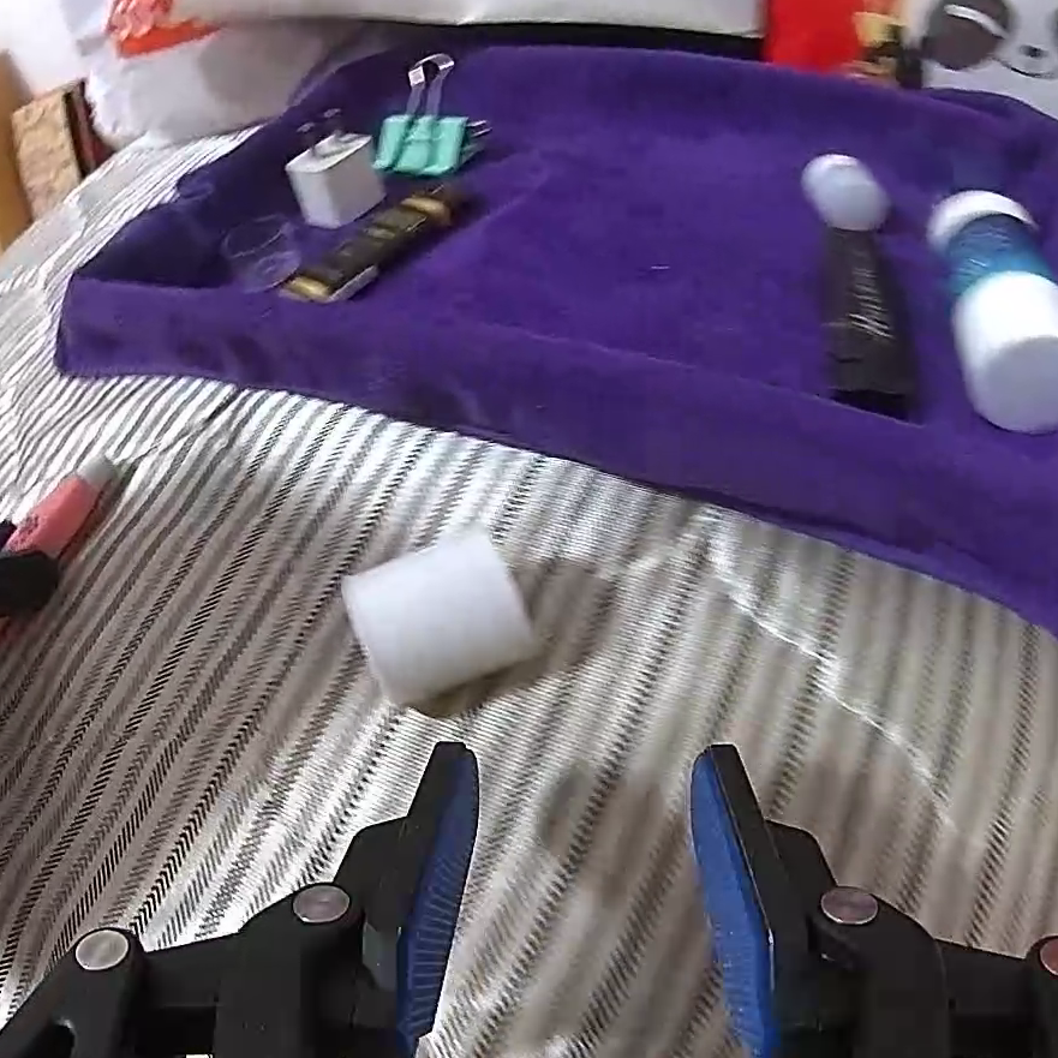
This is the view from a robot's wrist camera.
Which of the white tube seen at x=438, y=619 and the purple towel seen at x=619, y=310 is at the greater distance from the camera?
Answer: the purple towel
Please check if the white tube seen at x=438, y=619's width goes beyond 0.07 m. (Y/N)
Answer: N
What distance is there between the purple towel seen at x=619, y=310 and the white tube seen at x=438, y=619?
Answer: 0.119 m
